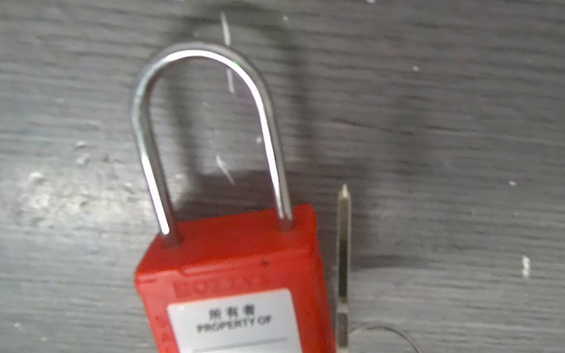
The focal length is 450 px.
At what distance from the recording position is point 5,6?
0.101m

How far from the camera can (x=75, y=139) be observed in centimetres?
11.2

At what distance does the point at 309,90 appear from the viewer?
0.102 meters

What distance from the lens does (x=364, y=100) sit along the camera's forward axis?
0.334 feet

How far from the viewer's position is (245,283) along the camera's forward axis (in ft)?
0.330

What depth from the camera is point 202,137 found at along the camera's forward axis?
0.358 ft

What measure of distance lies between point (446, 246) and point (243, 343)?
0.180 feet

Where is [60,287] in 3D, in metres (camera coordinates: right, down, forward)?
(-0.057, 0.026, 0.130)

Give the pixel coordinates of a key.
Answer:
(343, 259)

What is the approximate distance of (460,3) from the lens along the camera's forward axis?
0.091 meters

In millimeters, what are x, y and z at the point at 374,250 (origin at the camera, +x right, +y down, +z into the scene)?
(24, 18, 118)

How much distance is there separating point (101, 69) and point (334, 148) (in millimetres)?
55

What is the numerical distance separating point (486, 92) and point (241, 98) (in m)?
0.057

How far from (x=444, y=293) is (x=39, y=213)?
106 mm

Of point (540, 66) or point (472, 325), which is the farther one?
point (472, 325)

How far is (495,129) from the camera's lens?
102 millimetres
